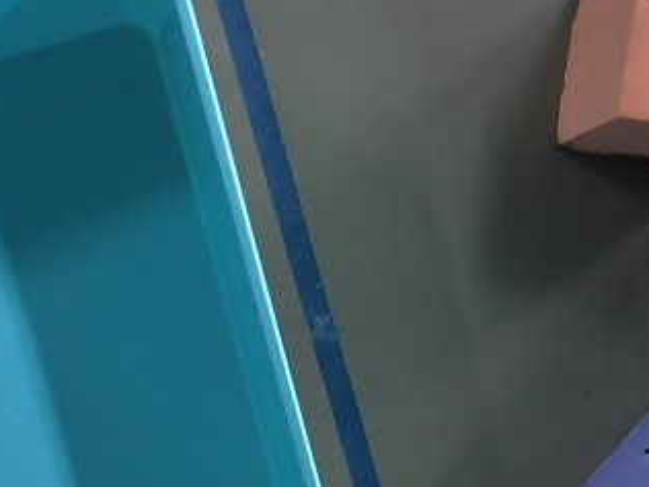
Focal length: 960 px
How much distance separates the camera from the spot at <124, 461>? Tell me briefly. Estimated at 349 mm.
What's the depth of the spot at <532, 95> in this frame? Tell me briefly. About 372 mm.
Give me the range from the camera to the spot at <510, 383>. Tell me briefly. Maybe 368 mm.
